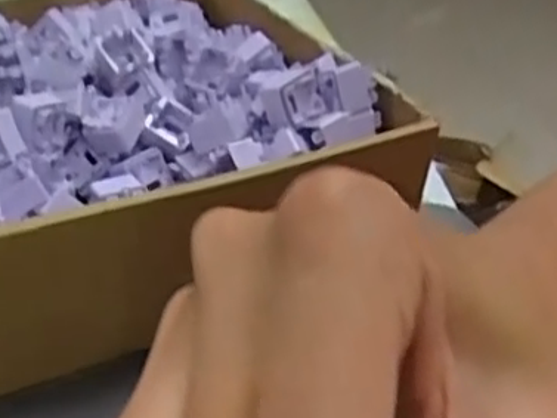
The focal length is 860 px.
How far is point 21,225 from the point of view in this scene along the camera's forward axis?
255 millimetres

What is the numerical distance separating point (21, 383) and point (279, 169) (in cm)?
11.7

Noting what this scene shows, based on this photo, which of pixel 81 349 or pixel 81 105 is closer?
pixel 81 349

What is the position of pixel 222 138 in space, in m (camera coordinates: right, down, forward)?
(-0.023, -0.028, 0.347)

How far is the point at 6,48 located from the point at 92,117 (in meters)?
0.053

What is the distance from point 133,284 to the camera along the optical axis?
0.290m

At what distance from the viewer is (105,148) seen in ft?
1.170

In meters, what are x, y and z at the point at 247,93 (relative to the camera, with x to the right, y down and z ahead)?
(-0.014, -0.049, 0.374)

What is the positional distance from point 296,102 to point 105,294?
0.375ft

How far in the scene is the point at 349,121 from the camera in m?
0.353

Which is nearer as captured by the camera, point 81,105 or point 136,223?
point 136,223

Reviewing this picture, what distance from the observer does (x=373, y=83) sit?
360mm

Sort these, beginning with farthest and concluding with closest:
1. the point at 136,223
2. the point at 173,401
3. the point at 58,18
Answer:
the point at 58,18, the point at 136,223, the point at 173,401

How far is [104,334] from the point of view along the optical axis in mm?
296

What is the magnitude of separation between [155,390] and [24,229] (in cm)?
12.7

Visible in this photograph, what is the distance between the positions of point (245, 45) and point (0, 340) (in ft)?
0.595

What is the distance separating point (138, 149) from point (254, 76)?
0.062m

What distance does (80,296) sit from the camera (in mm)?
282

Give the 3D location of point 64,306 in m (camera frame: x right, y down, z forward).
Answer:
(-0.072, 0.033, 0.281)

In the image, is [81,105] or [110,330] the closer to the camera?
[110,330]

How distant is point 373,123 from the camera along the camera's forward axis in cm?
35.9

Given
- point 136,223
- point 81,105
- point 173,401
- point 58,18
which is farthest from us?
point 58,18

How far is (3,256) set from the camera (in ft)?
0.849
